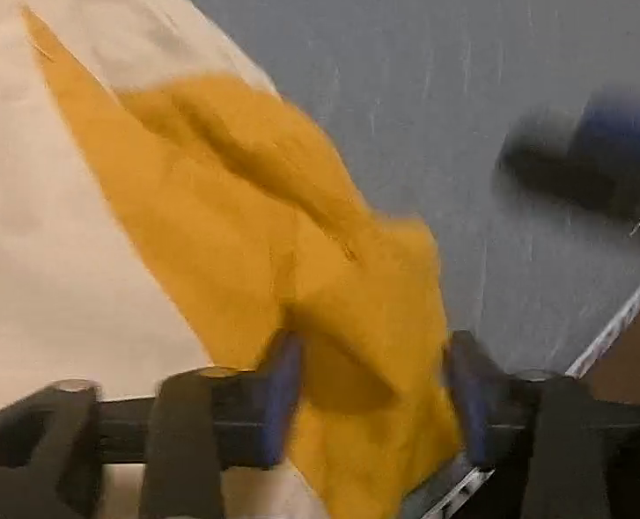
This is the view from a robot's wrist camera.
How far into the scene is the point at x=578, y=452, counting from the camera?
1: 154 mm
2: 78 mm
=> 2
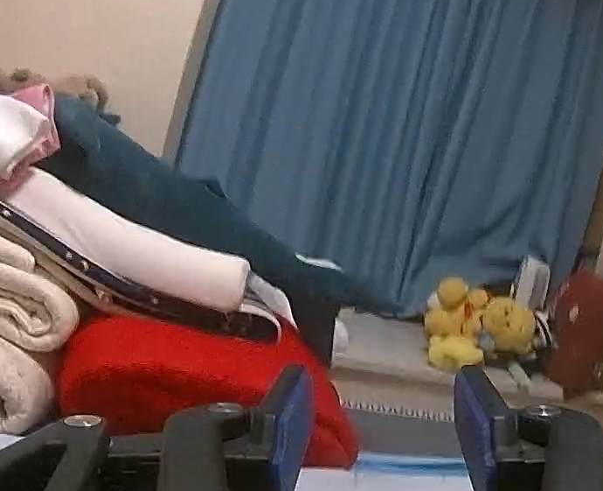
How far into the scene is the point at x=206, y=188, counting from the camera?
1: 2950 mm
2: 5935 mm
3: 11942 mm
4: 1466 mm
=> 4
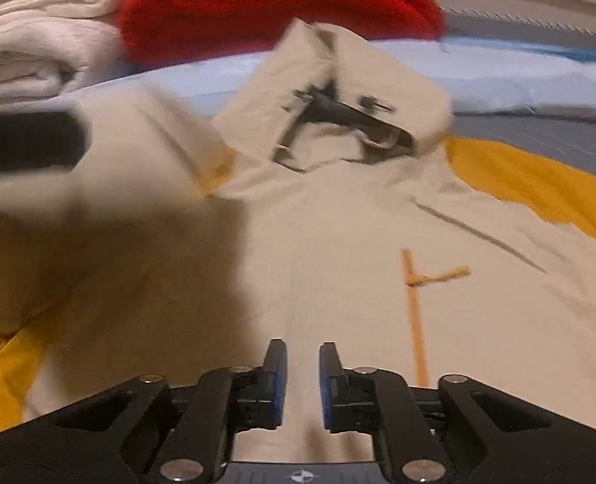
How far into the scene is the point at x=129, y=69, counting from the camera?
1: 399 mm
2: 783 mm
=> 2
